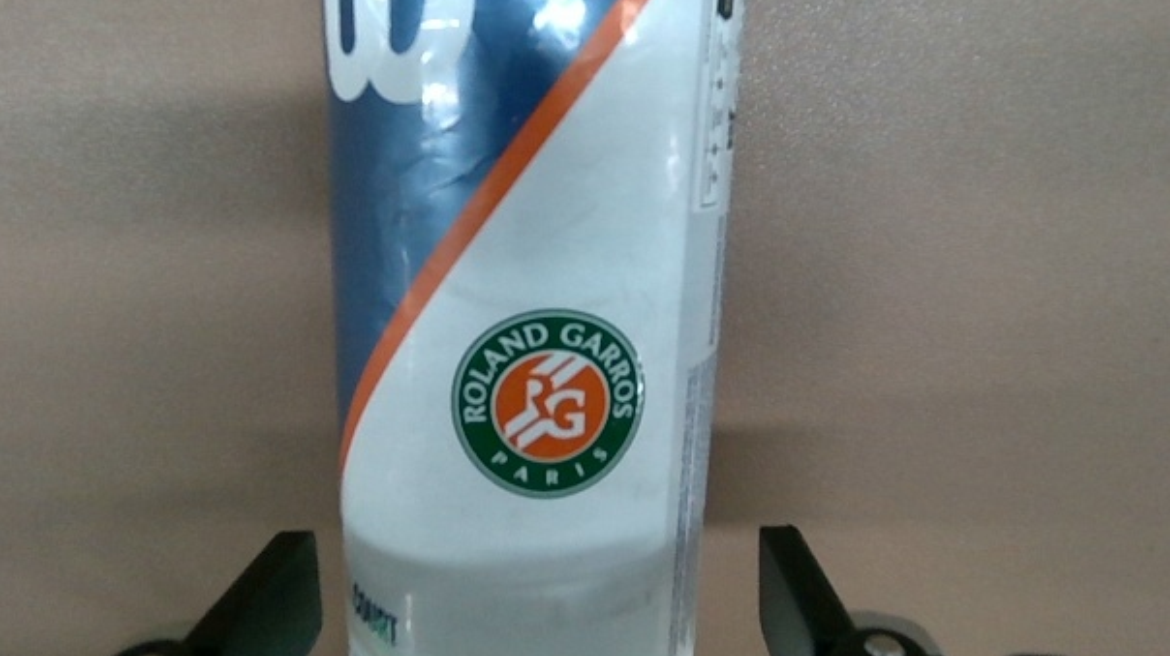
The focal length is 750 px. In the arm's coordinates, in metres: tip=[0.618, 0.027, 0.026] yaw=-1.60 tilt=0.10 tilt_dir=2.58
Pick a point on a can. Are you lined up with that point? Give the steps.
Can: at (529, 289)
Where the gripper would land: (539, 542)
Gap right in the image ≈ 0.005 m
Gap up in the image ≈ 0.067 m
Image right, in the arm's axes = (cos(yaw), sin(yaw)) = (cos(-1.60), sin(-1.60)) = (-0.029, -1.000)
Image up, in the arm's axes = (-sin(yaw), cos(yaw)) = (1.000, -0.029)
Move = gap right × image right + gap up × image up = 0.005 × (-0.029, -1.000) + 0.067 × (1.000, -0.029) = (0.067, -0.007) m
New position = tip + move = (0.618, 0.027) + (0.067, -0.007) = (0.685, 0.020) m
Length of the move = √(0.067² + (-0.007)²) = 0.067 m
Lined up (within 0.02 m)? 0.067 ≥ 0.02, so no
